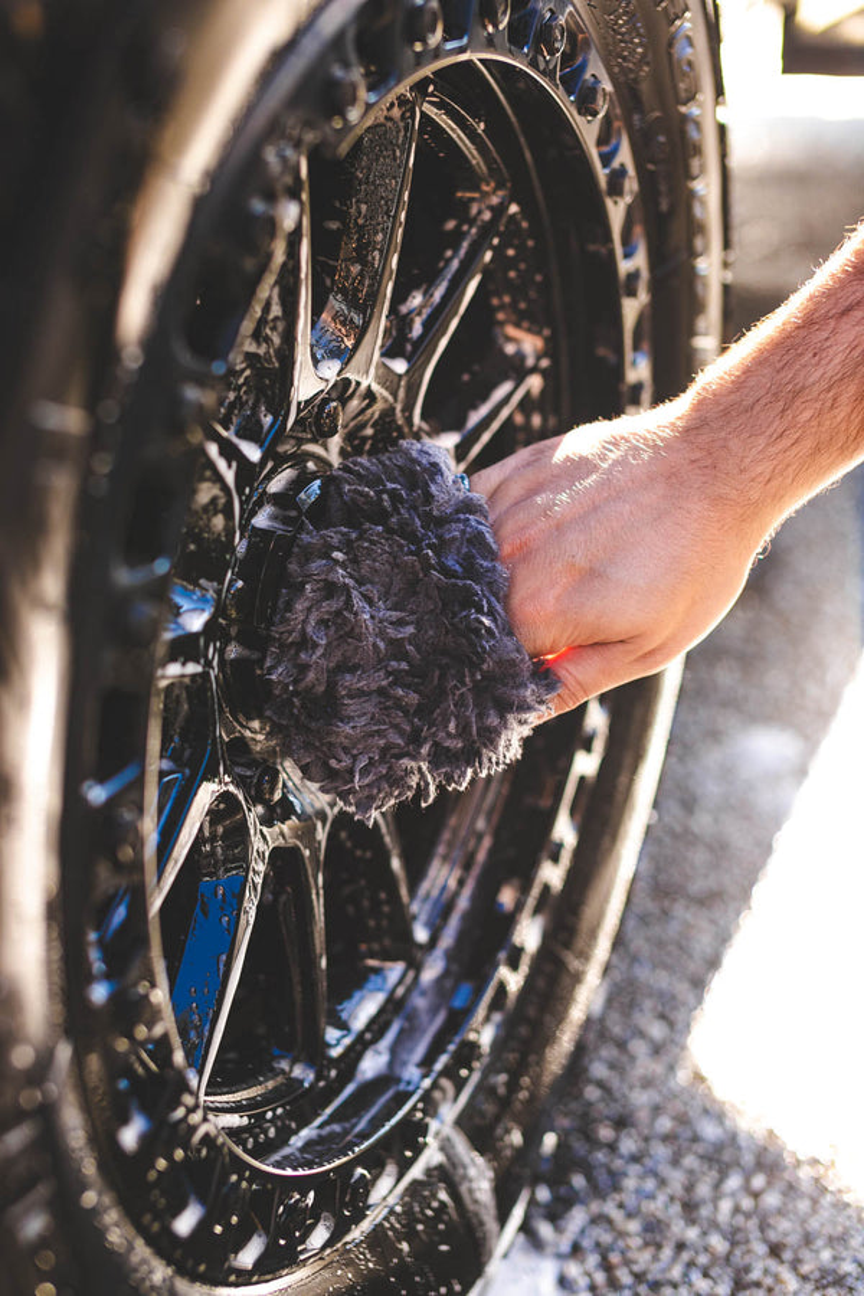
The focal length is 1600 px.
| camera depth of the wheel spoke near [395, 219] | 0.62 m |
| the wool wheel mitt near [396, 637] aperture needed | 0.10 m |
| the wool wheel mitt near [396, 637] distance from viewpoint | 0.61 m |
